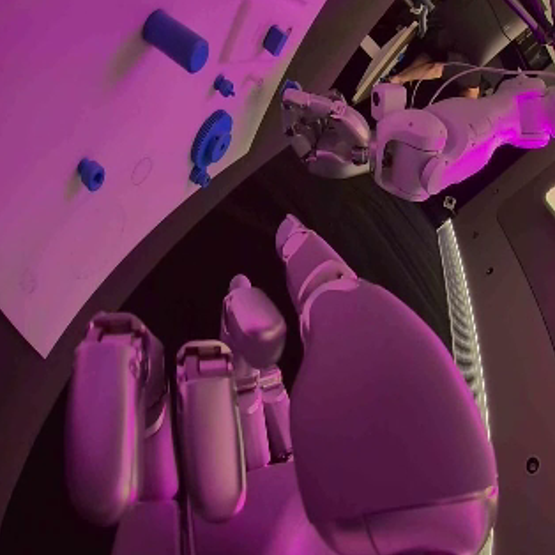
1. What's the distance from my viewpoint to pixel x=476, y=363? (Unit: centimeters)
124.1 cm
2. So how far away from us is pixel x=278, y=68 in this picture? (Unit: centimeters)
29.7 cm
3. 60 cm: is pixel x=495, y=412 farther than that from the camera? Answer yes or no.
yes
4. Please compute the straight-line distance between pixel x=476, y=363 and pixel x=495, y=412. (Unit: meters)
0.361 m
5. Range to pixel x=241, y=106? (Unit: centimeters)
29.0 cm
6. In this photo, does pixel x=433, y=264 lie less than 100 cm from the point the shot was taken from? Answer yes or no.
no
